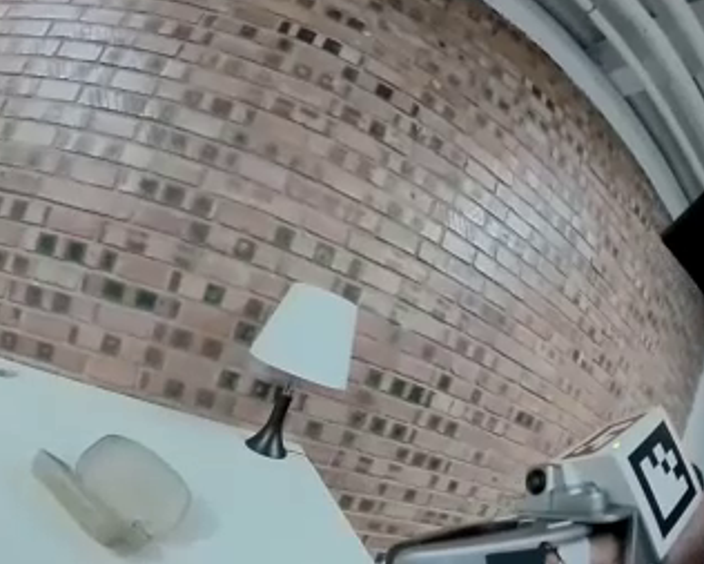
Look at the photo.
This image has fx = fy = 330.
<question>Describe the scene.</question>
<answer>A white table stands by a brick wall, seen at a tilt. On it are a small lamp and a translucent, rounded object that looks like an open container. A device with a black-and-white square marker shows at the lower right.</answer>
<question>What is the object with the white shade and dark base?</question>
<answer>A table lamp</answer>
<question>What is the range offset of the spot at pixel (192, 431) behind the point at (114, 487)? (in mm)</question>
<answer>About 321 mm.</answer>
<question>Of the spot at pixel (3, 250) and the spot at pixel (103, 453), which is a longer way from the camera?</question>
<answer>The spot at pixel (3, 250).</answer>
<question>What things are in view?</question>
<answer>Lamp, translucent open object, white table, brick wall, device with a square marker</answer>
